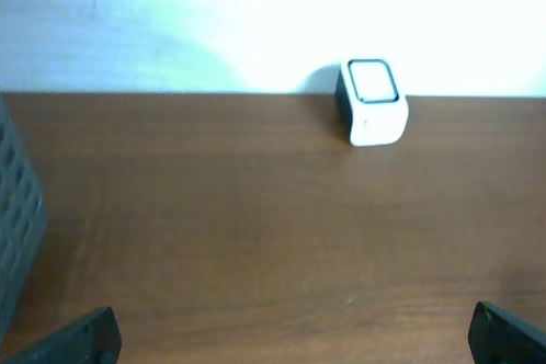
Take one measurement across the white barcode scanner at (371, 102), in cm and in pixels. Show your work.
Physical size: about 14.0 cm
Endpoints: (356, 59), (386, 143)
Size in the image = sqrt((386 - 356)^2 + (143 - 59)^2) = 89 px
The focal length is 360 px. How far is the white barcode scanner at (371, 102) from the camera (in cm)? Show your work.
Depth = focal length * physical size / size in the image = 360 * 14.0 / 89 = 56.6 cm
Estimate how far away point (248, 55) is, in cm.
58.0
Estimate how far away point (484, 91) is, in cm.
69.8
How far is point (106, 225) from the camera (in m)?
0.422
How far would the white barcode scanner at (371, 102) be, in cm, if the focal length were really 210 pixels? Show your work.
Depth = focal length * physical size / size in the image = 210 * 14.0 / 89 = 33.0 cm
